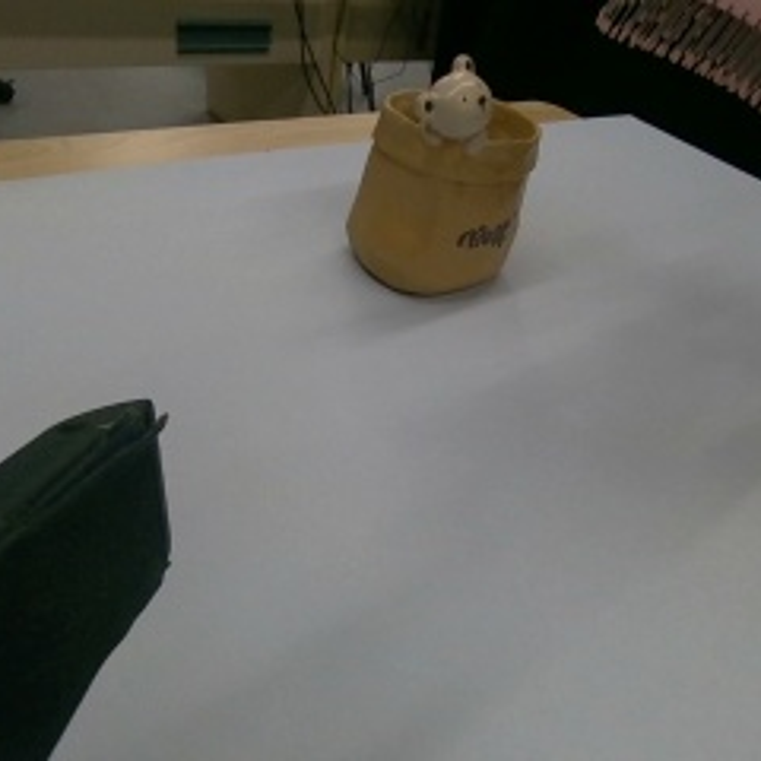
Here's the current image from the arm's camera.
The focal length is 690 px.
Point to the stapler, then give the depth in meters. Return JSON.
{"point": null, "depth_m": null}
